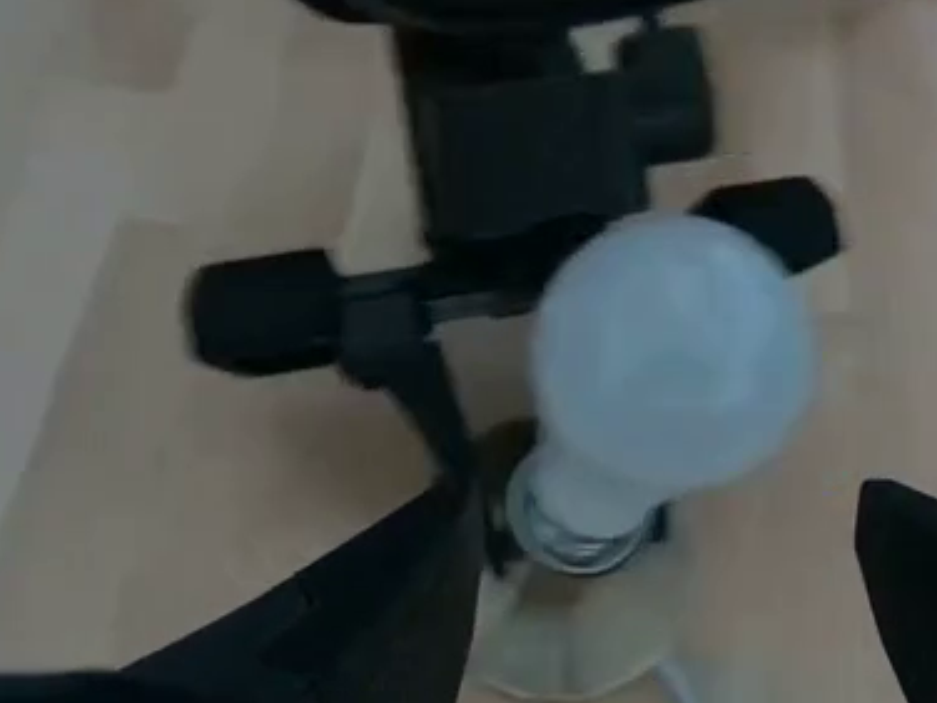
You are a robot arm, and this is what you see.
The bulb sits 6 cm from the gripper's fingertips.
